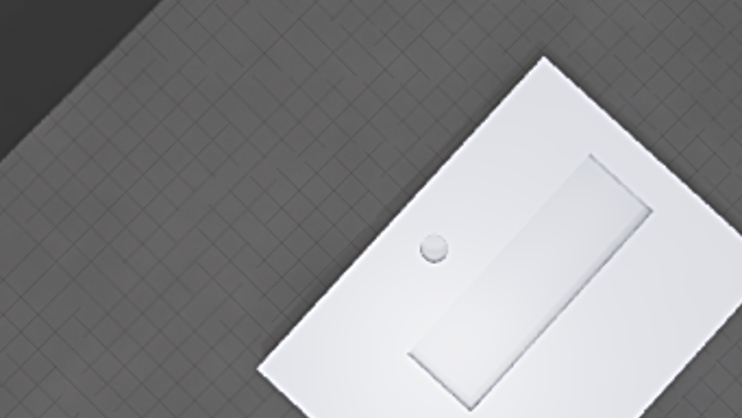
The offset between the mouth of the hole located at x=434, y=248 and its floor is 1.0 centimetres.
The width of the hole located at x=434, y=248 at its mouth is 1.3 centimetres.
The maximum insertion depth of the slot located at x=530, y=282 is 0.8 centimetres.
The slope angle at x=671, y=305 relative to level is 0 degrees.
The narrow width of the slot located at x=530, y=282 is 4.0 centimetres.
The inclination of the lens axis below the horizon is 83 degrees.
